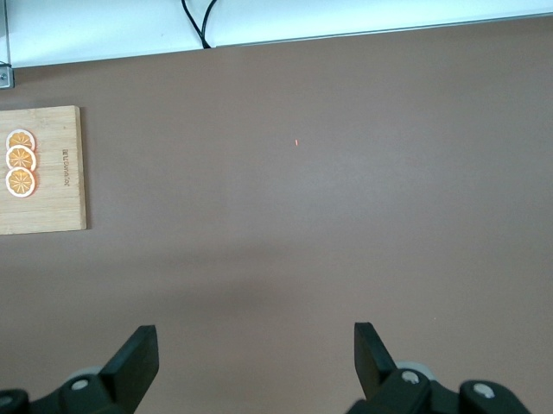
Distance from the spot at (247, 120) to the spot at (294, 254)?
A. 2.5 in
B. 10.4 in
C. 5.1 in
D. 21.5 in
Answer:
B.
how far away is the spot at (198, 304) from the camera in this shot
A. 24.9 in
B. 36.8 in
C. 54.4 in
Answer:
A.
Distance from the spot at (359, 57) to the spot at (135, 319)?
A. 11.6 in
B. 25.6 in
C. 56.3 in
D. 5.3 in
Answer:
B.
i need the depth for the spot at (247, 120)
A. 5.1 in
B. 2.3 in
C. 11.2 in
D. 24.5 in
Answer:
D.
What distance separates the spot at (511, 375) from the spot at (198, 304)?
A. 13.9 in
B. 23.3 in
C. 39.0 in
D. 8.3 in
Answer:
B.
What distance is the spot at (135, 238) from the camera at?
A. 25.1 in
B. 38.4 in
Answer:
A.
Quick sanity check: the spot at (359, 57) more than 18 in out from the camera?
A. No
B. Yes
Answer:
B.
